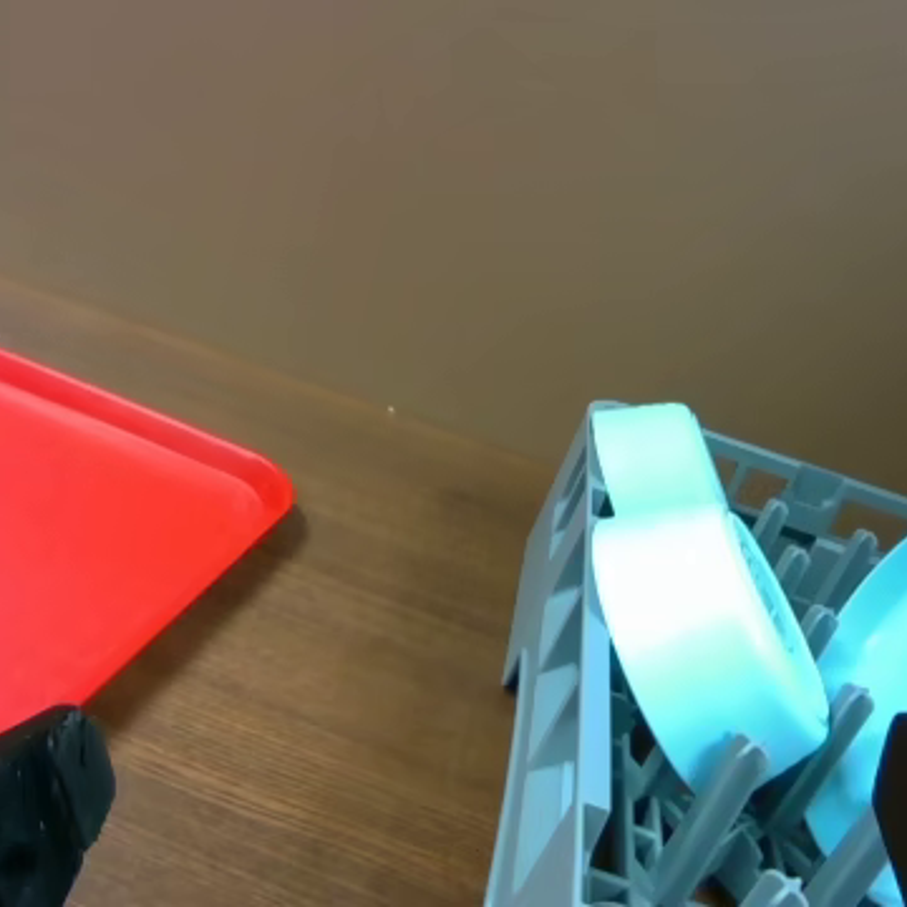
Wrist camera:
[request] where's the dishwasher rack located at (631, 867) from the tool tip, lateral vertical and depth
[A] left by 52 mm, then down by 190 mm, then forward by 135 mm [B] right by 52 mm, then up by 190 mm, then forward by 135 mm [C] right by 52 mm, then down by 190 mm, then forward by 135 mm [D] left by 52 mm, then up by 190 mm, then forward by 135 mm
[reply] C
